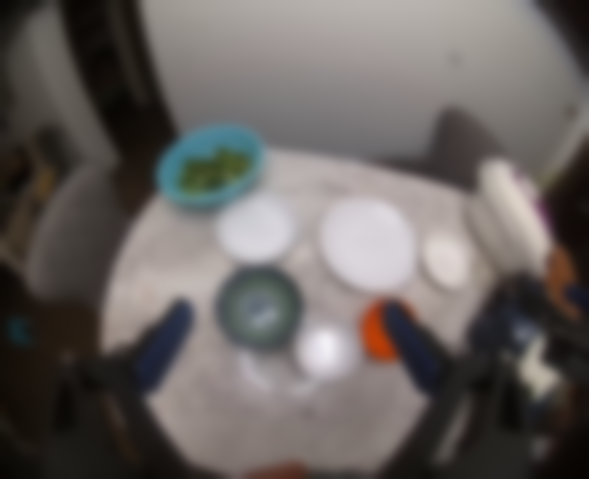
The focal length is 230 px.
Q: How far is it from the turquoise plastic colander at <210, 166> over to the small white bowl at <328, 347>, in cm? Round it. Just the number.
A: 50
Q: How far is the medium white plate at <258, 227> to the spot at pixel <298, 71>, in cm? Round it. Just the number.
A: 64
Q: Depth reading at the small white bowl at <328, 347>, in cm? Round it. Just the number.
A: 38
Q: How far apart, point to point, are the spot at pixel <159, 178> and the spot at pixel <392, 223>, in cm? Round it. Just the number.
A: 56
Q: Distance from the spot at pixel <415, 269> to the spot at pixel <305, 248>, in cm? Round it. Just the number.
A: 26
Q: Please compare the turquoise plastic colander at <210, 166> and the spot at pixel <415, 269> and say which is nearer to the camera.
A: spot at pixel <415, 269>
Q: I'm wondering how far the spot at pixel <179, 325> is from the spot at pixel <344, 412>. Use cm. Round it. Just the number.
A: 40
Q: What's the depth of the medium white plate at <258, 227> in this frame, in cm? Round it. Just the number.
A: 50
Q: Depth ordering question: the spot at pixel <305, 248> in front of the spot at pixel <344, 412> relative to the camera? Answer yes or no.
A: no
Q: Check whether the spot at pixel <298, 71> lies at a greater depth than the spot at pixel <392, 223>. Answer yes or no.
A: yes
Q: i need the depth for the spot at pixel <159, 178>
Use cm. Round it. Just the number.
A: 45
